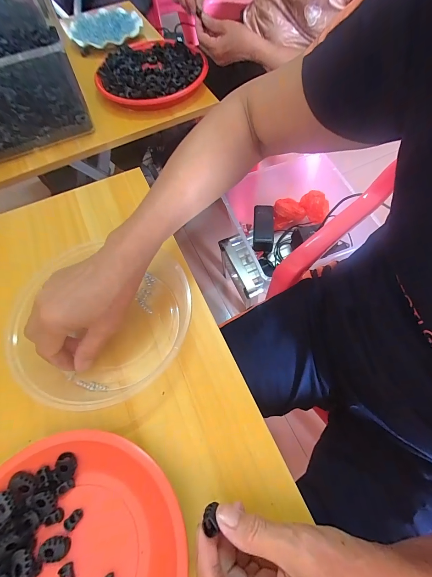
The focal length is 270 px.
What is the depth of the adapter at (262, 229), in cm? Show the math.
Opposite edges: (265, 205), (264, 253)
Actual size ≈ 13.1 cm
Size in pixels = √((265 - 264)² + (253 - 205)²) = 48 px
Depth = focal length · actual size / size in pixels = 270 · 13.1 / 48 = 73.7 cm
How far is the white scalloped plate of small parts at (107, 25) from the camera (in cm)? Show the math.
Opposite edges: (67, 35), (142, 18)
Actual size ≈ 20.8 cm
Size in pixels = √((142 - 67)² + (35 - 18)²) = 77 px
Depth = focal length · actual size / size in pixels = 270 · 20.8 / 77 = 72.9 cm
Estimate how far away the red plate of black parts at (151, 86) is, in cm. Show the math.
Opposite edges: (94, 77), (208, 71)
Actual size ≈ 25.2 cm
Size in pixels = √((208 - 94)² + (77 - 71)²) = 114 px
Depth = focal length · actual size / size in pixels = 270 · 25.2 / 114 = 59.7 cm
